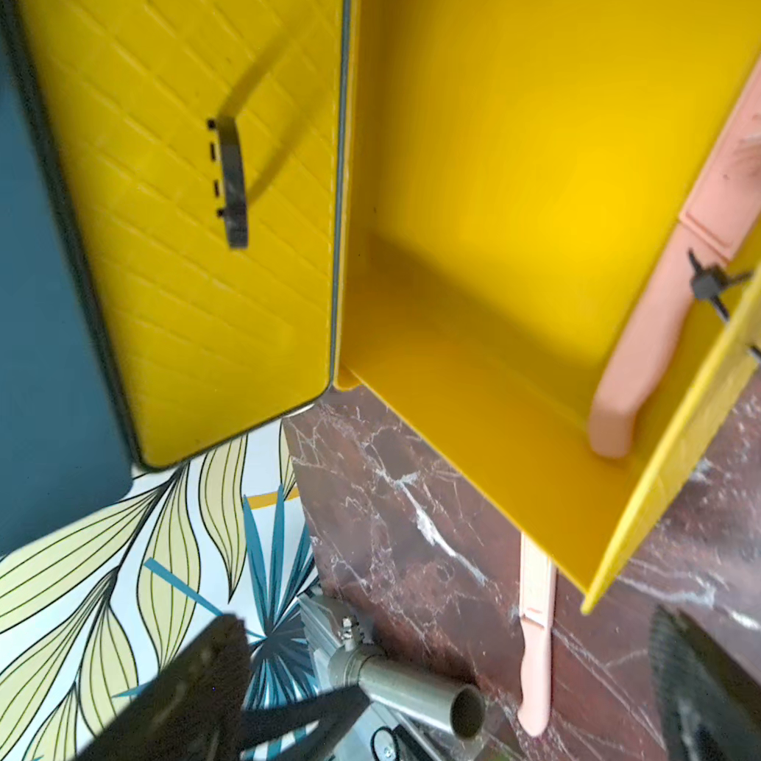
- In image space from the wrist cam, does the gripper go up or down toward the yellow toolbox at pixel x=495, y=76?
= up
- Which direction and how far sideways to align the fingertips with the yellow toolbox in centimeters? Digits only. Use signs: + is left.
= -1.6
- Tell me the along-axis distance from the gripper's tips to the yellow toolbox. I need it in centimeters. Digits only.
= 15.0
